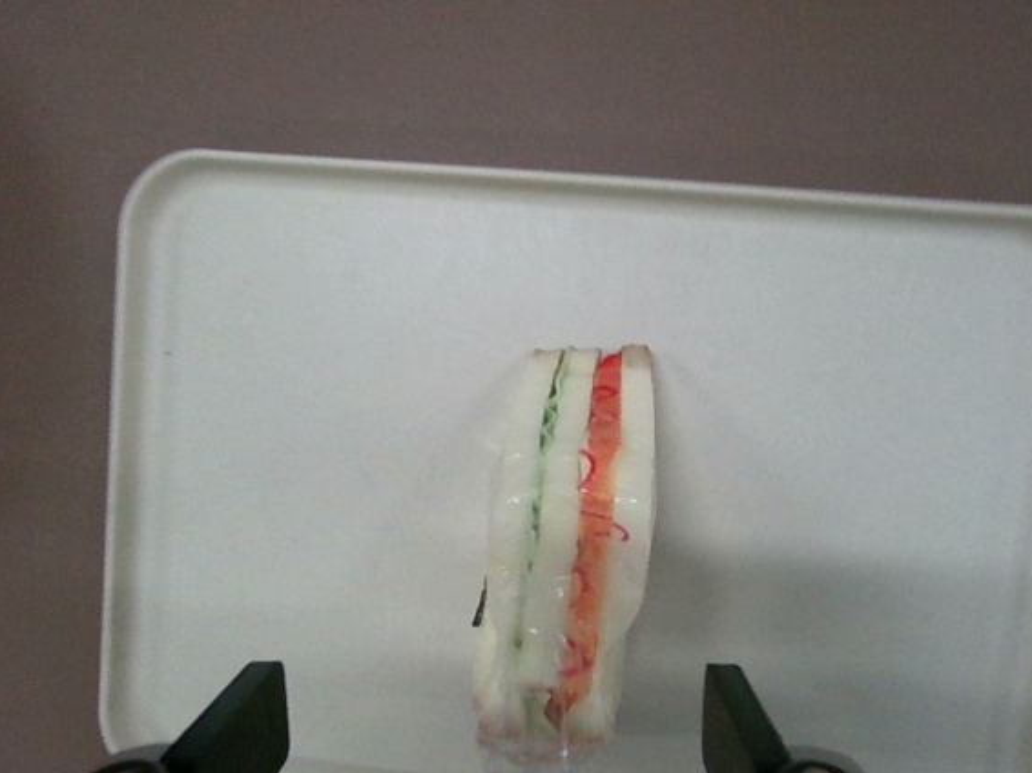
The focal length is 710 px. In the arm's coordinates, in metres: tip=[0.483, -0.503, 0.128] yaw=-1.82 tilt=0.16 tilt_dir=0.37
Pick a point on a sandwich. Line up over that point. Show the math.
Sandwich: pixel (567, 527)
Where the gripper would land: (527, 613)
Error right in the picture ≈ 0.013 m
Error up in the picture ≈ 0.026 m
Picture right, in the arm's axes = (cos(yaw), sin(yaw)) = (cos(-1.82), sin(-1.82)) = (-0.247, -0.969)
Picture up, in the arm's axes = (-sin(yaw), cos(yaw)) = (0.969, -0.247)
Move = error right × picture right + error up × picture up = 0.013 × (-0.247, -0.969) + 0.026 × (0.969, -0.247) = (0.022, -0.019) m
Target = tip + move = (0.483, -0.503) + (0.022, -0.019) = (0.505, -0.522) m
Distance to move = √(0.022² + (-0.019)²) = 0.029 m
Lined up already (within 0.02 m)? 0.029 ≥ 0.02, so no
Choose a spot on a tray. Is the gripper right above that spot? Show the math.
Tray: pixel (294, 365)
Where the gripper would land: (527, 613)
Error right in the picture ≈ -0.103 m
Error up in the picture ≈ 0.081 m
Picture right, in the arm's axes = (cos(yaw), sin(yaw)) = (cos(-1.82), sin(-1.82)) = (-0.247, -0.969)
Picture up, in the arm's axes = (-sin(yaw), cos(yaw)) = (0.969, -0.247)
Move = error right × picture right + error up × picture up = -0.103 × (-0.247, -0.969) + 0.081 × (0.969, -0.247) = (0.104, 0.080) m
Target = tip + move = (0.483, -0.503) + (0.104, 0.080) = (0.587, -0.423) m
Distance to move = √(0.104² + 0.080²) = 0.131 m
Lined up (within 0.02 m)? 0.131 ≥ 0.02, so no
